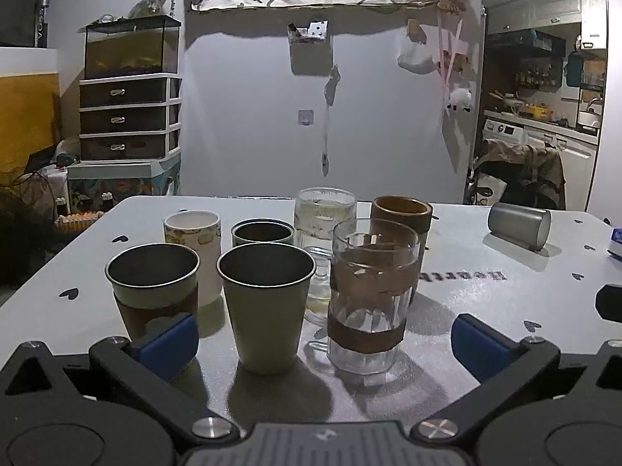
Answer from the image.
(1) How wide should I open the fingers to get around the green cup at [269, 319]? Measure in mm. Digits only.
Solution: 65
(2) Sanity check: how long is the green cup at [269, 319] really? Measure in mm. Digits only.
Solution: 119
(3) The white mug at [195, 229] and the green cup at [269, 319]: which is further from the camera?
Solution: white mug
